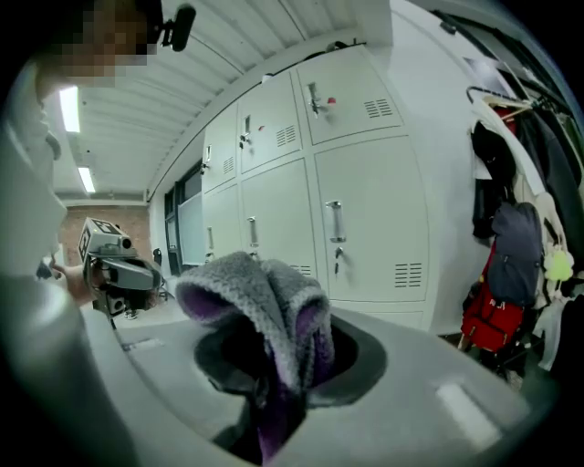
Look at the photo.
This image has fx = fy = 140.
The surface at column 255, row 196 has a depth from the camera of 47cm.
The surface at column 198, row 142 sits 158cm from the camera.
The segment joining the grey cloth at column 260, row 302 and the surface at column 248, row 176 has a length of 52cm.
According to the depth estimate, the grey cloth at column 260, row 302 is 6cm from the camera.
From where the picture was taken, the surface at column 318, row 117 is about 35cm away.
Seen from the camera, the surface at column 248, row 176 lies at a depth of 49cm.
